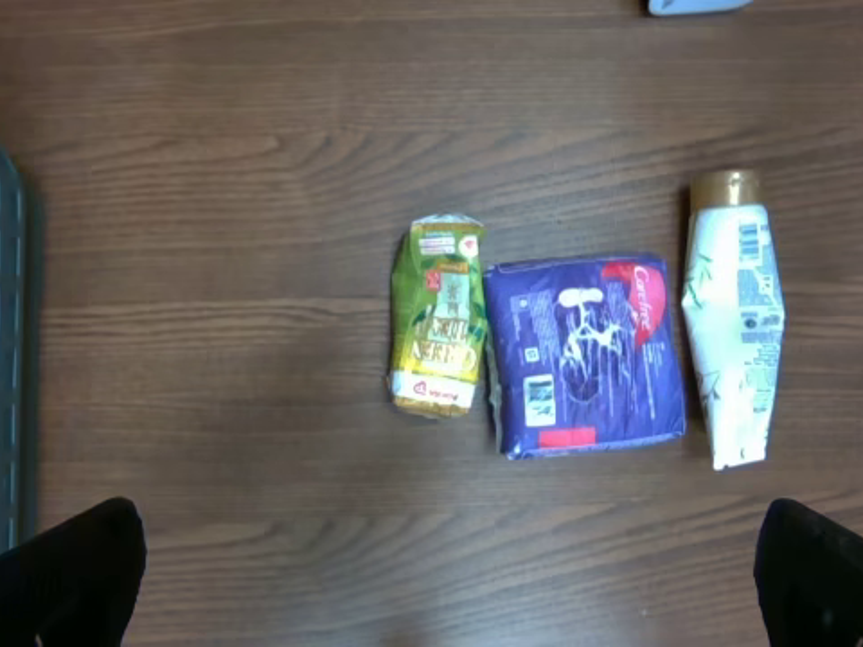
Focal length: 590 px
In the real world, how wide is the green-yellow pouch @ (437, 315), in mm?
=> around 66 mm
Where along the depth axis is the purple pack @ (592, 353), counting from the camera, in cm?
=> around 37.7 cm
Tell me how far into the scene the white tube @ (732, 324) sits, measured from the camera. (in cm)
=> around 41.2 cm
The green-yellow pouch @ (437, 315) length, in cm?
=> around 13.4 cm
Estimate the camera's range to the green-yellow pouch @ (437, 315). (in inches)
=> around 15.7 in
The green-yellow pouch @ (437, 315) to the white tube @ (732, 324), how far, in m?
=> around 0.209 m
